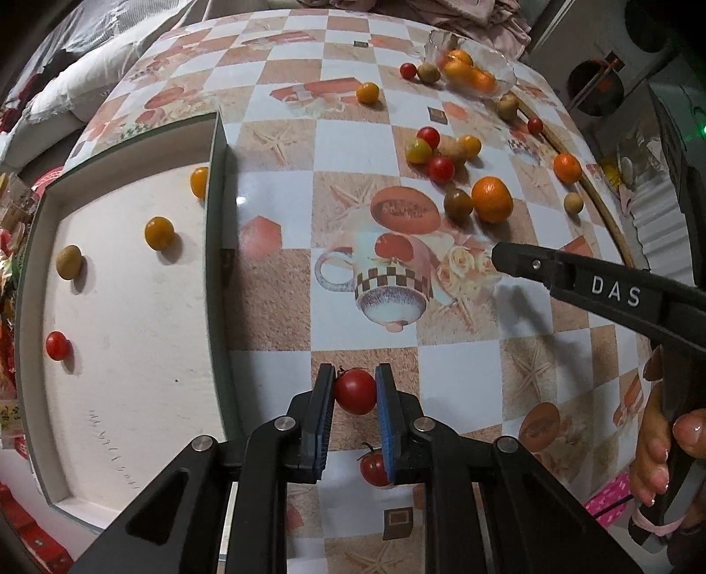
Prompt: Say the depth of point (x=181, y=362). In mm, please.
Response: 137

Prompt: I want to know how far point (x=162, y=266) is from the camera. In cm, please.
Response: 14.8

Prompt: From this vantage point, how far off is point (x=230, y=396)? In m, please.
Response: 0.131

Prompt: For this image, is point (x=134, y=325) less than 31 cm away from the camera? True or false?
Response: True

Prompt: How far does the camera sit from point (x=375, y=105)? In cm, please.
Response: 21.3

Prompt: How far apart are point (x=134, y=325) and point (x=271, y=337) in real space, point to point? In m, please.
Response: 0.098

